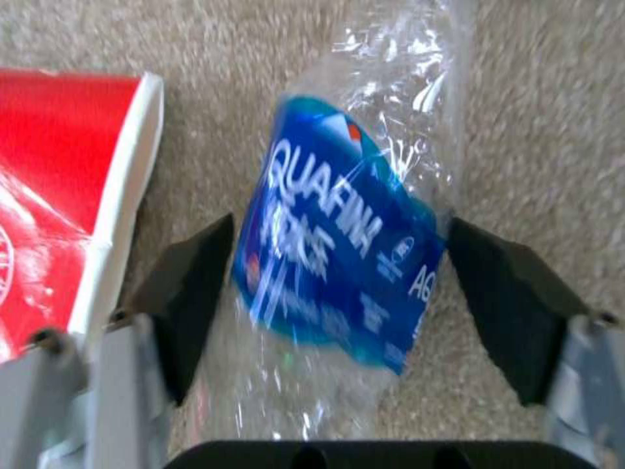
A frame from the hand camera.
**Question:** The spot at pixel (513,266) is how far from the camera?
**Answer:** It's about 9.5 centimetres away.

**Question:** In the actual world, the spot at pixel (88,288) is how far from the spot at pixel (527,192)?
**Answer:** It's about 18.1 centimetres.

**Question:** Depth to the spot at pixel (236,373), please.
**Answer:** 14.2 centimetres or so.

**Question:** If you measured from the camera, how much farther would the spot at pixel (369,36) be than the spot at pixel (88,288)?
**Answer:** 2.2 centimetres.

